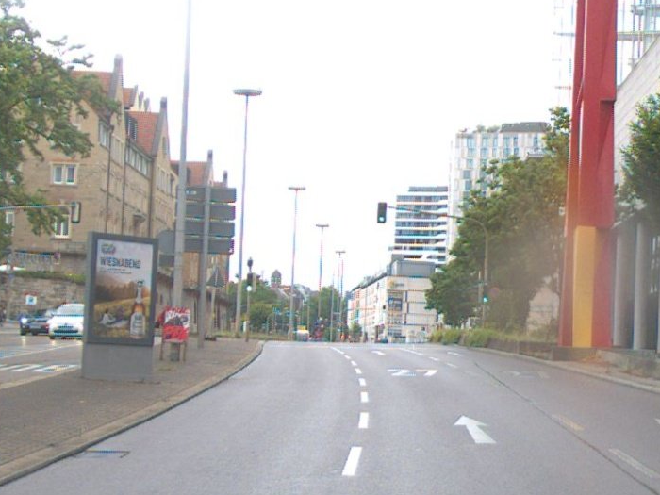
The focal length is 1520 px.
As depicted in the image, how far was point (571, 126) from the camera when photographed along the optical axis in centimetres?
5378

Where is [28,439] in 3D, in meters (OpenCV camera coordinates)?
(-3.25, 2.00, 16.95)

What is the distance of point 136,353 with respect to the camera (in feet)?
95.1

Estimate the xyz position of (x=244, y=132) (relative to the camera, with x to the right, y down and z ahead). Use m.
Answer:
(-4.16, -5.42, 76.84)

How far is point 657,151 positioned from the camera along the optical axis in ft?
120

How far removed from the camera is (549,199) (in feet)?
212

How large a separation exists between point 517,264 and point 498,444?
60.4m

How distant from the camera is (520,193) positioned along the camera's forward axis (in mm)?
64340

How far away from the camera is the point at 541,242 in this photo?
218ft

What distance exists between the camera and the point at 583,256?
49.7 m

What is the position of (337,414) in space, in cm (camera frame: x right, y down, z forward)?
(12, 241, 2315)

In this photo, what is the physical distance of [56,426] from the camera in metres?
18.5

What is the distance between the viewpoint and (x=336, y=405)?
25667 mm
